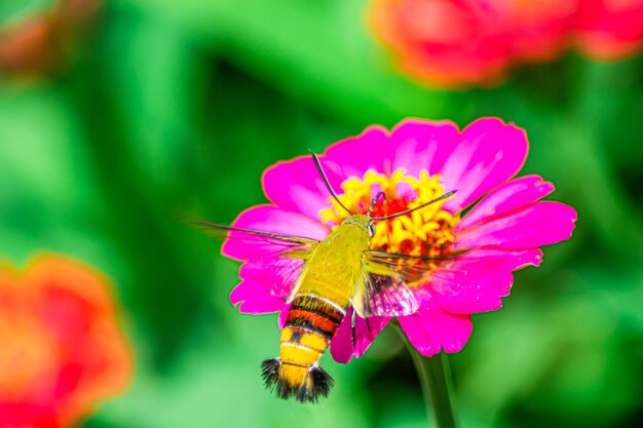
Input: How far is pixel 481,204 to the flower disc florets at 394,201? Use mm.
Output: 18 mm
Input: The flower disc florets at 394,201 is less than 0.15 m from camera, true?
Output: no
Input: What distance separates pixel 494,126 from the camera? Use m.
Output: 0.214 m
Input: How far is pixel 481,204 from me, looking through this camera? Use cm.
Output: 21.0 cm
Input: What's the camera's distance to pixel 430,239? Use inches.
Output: 8.5 in
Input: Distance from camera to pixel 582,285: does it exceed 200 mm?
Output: yes
